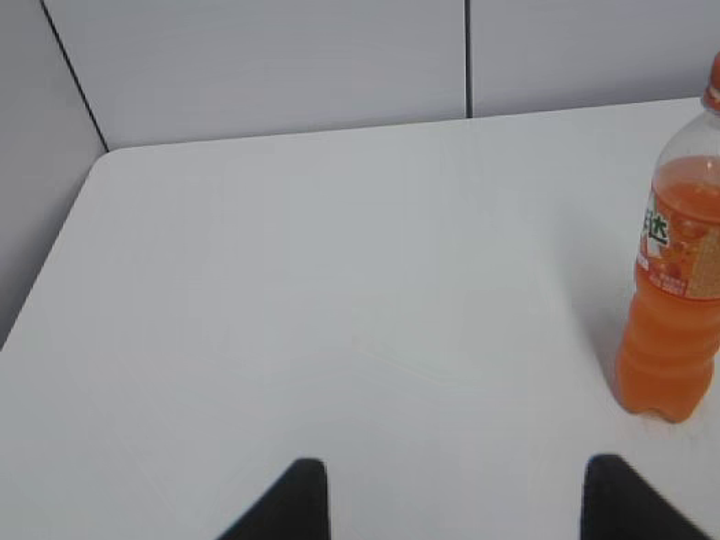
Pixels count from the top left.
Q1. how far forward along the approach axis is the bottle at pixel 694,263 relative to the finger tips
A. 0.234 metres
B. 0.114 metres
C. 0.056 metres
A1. A

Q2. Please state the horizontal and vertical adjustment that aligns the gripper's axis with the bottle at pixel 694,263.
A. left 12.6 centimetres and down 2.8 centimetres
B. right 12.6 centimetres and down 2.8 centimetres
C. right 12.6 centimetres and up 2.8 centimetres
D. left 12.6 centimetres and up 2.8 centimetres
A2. B

